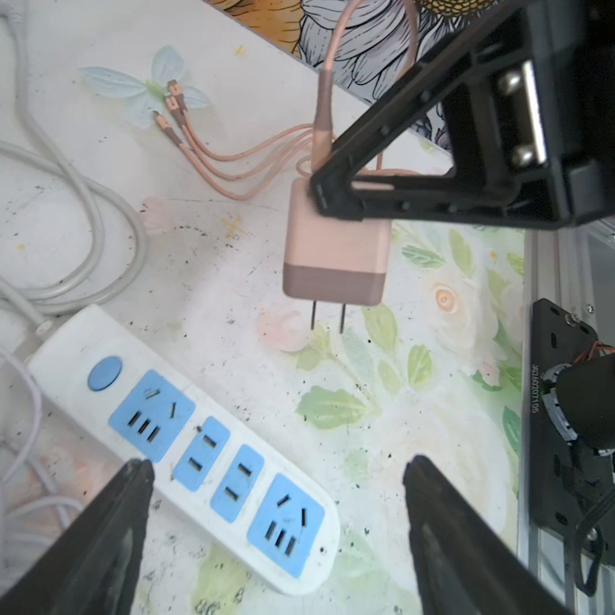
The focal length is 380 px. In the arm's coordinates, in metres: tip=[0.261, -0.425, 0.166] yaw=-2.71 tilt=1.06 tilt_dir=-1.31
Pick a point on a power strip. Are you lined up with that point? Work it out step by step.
Power strip: at (223, 476)
Going straight down, the gripper lands at: (207, 507)
Gap right in the picture ≈ 0.007 m
Gap up in the picture ≈ 0.013 m
Picture right, in the arm's axes = (cos(yaw), sin(yaw)) = (cos(-2.71), sin(-2.71)) = (-0.908, -0.418)
Picture up, in the arm's axes = (-sin(yaw), cos(yaw)) = (0.418, -0.908)
Move = gap right * picture right + gap up * picture up = 0.007 * (-0.908, -0.418) + 0.013 * (0.418, -0.908) = (-0.001, -0.015) m
New position = tip + move = (0.261, -0.425) + (-0.001, -0.015) = (0.260, -0.440) m
Distance to move = sqrt((-0.001)^2 + (-0.015)^2) = 0.015 m
Lined up (within 0.02 m)? 0.015 < 0.02, so yes
